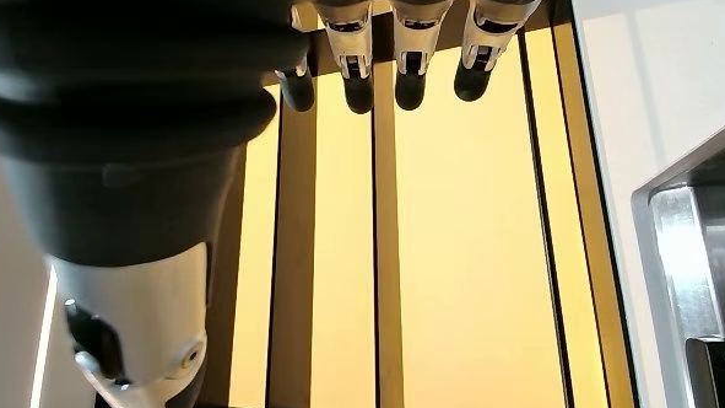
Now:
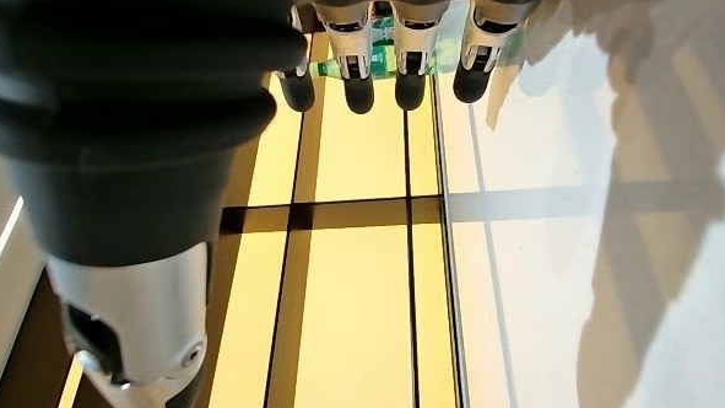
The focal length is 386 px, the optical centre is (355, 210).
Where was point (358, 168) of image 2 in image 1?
out of view
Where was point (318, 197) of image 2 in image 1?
hidden
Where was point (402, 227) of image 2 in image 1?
hidden
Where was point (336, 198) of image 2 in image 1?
hidden
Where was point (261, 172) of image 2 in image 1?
out of view
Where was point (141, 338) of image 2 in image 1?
on the gripper
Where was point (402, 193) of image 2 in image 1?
out of view
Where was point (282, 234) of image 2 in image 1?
hidden
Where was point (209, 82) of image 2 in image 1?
on the gripper
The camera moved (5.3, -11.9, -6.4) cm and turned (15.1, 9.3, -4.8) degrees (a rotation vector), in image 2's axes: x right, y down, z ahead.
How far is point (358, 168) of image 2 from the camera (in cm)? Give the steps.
Same point in image 1: out of view, so can't triangulate
Depth ≈ 72.1 cm
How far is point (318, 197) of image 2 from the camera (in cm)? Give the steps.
Same point in image 1: hidden, so can't triangulate
Depth ≈ 71.8 cm
